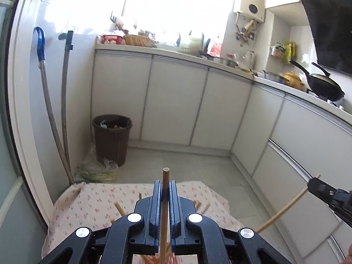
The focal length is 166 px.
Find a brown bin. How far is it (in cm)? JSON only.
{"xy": [112, 137], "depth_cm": 93.1}
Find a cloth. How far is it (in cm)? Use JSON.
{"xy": [102, 200], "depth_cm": 49.6}
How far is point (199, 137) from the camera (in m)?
1.328
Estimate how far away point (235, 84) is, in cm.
113.1
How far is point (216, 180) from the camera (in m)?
1.148
